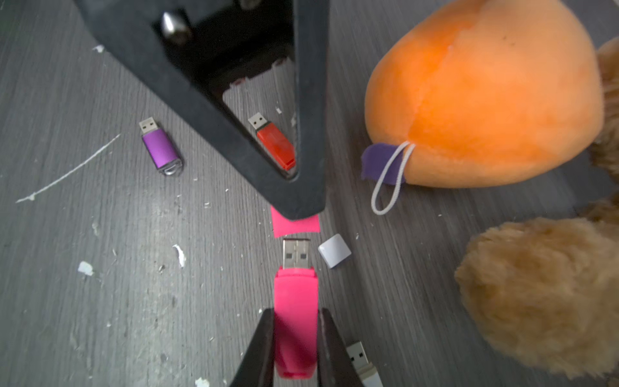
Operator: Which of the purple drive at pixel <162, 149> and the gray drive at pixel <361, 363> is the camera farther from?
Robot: That's the purple drive.
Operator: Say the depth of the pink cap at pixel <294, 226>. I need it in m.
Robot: I'd estimate 0.083 meters.
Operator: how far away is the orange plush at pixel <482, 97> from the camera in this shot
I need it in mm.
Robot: It's about 100 millimeters away.
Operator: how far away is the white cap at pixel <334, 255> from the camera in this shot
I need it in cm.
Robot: 14.8 centimeters from the camera.
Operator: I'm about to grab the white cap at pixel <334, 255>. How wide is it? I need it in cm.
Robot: 1.9 centimeters or so.
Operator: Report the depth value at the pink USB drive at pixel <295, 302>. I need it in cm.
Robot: 8.6 centimeters, roughly.
